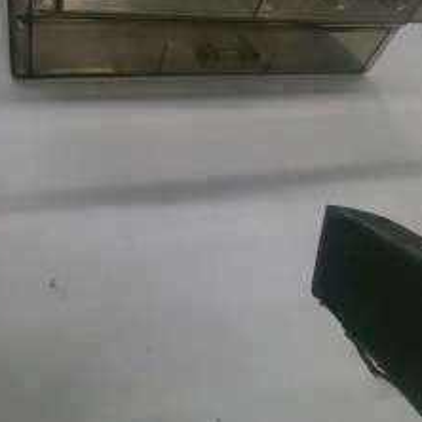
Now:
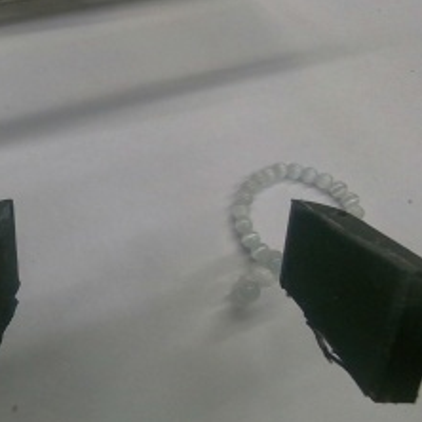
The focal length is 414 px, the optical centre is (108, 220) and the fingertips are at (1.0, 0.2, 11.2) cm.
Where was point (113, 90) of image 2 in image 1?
[274, 169]
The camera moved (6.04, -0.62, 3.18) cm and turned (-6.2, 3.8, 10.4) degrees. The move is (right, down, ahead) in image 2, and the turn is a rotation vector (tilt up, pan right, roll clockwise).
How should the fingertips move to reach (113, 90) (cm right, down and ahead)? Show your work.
Same point in image 1: (274, 169)
Lens distortion: small
Without the rotation = (274, 169) rotated by (6.2, -3.8, -10.4) degrees = (231, 98)
Disparity in x = 231 - 113 = 118 px
Pixels from centre = 231 - 108 = 123 px
Depth = (focal length * move right - pixels from centre * move ahead) / disparity = (414 * 6.04 - 123 * 3.18) / 118 = (2500.56 - 391.14) / 118 = 2109.42 / 118 = 17.9 cm
Right of the camera = (x - centre x) * depth / focal length = (113 - 108) * 17.9 / 414 = 0.2 cm
Down from the camera = (y - centre y) * depth / focal length = (90 - 220) * 17.9 / 414 = -5.6 cm
From the fingertips = (right, down, depth) - fingertips = (0.2, -5.6, 17.9) - (1.0, 0.2, 11.2) = (-0.8, -5.8, 6.7) cm
Between the fingers? no
